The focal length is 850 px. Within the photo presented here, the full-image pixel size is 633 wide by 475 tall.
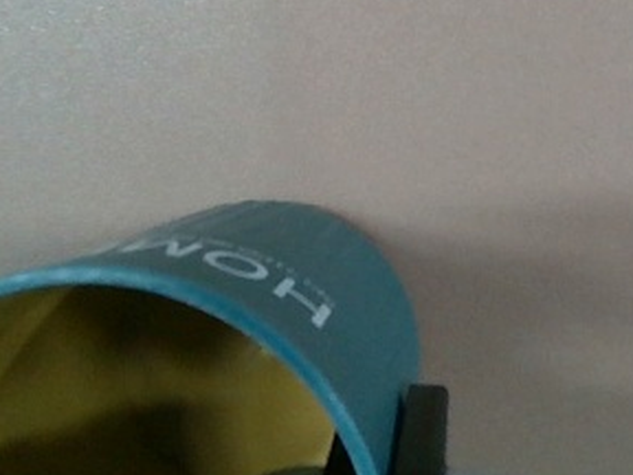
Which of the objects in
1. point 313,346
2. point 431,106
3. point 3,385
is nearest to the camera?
point 313,346

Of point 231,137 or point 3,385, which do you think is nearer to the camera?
point 3,385

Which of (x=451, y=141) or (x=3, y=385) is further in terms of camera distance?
(x=451, y=141)

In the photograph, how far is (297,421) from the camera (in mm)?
215

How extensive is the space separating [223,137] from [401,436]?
96mm

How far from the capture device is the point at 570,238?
0.201 meters

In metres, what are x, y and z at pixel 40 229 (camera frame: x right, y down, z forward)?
(-0.067, -0.003, 0.226)

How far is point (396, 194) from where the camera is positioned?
207 millimetres

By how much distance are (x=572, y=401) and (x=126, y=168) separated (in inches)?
4.87

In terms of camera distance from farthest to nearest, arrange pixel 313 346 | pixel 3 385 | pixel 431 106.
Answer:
pixel 431 106
pixel 3 385
pixel 313 346

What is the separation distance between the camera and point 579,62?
0.193 m

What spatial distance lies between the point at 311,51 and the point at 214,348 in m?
0.075

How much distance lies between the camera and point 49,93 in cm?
22.0

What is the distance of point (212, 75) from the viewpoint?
0.211 meters

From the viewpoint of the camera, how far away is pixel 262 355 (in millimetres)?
213

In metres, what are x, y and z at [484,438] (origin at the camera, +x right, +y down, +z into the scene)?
(0.042, 0.049, 0.214)

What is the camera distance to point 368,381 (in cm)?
14.3

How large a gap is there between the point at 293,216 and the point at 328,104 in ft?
0.101

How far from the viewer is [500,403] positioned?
0.211 m

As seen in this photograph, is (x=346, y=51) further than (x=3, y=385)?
Yes

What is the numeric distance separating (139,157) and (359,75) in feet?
0.190

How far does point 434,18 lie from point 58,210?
10.4 cm

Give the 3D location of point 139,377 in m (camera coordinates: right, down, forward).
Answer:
(-0.040, 0.032, 0.214)
